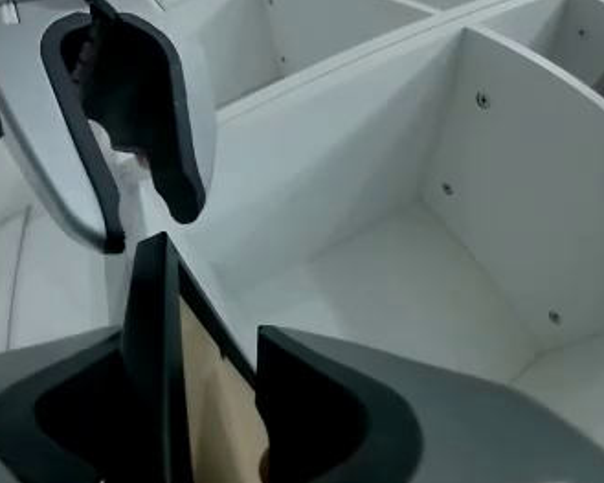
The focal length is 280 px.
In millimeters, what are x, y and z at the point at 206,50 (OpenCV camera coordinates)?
(-168, -381, 450)

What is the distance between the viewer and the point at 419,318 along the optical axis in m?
0.339

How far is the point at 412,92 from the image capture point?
0.227 m

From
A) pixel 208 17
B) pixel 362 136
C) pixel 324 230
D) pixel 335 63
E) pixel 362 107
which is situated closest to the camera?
pixel 335 63

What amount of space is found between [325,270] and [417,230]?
0.136 meters

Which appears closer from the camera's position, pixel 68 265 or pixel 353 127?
pixel 353 127

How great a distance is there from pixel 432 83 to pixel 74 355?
12.06 inches

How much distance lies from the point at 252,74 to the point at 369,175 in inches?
16.96

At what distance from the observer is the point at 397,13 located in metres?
0.244

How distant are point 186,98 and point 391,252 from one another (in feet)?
1.104

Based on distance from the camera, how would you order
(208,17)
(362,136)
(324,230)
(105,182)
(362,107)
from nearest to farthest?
(105,182) < (362,107) < (362,136) < (324,230) < (208,17)

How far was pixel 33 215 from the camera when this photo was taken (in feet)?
1.509

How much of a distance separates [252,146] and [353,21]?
0.866 feet

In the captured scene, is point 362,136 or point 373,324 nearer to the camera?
point 362,136

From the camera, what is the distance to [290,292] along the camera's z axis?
0.362 m

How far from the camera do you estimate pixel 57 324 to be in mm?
348

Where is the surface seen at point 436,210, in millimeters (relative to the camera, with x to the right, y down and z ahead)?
(185, -38, 390)

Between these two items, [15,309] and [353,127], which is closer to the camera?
[353,127]

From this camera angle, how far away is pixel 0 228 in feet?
1.394

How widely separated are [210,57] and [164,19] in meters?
0.479

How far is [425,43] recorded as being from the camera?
19.2 centimetres

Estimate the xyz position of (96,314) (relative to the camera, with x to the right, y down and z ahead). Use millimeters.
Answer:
(-317, 132, 362)

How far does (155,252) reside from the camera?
4.35 inches
